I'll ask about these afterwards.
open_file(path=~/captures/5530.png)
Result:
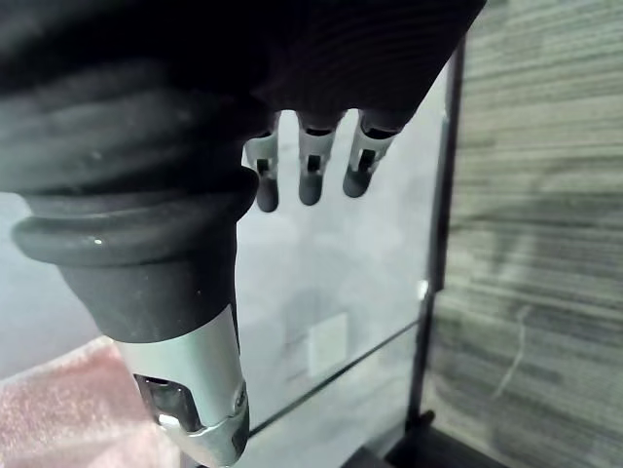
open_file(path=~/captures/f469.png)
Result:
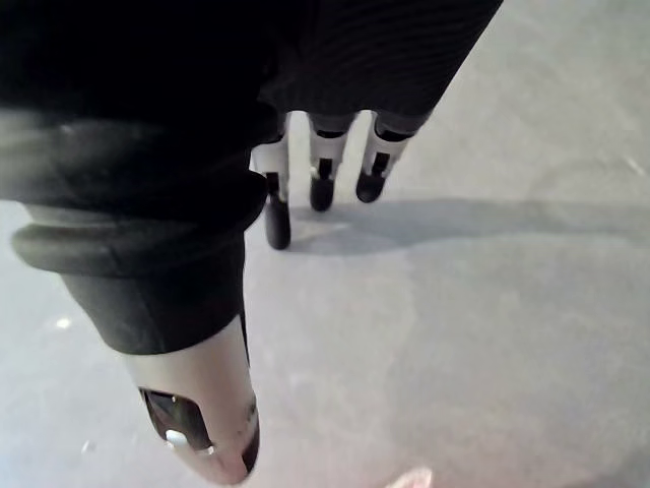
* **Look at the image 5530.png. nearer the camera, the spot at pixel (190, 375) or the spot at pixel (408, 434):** The spot at pixel (190, 375)
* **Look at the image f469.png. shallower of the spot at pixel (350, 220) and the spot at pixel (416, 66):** The spot at pixel (416, 66)
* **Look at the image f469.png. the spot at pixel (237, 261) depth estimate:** 0.07 m
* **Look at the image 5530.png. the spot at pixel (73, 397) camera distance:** 0.23 m
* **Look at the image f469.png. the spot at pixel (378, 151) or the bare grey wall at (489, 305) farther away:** The bare grey wall at (489, 305)
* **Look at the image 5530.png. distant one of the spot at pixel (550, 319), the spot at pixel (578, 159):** The spot at pixel (550, 319)
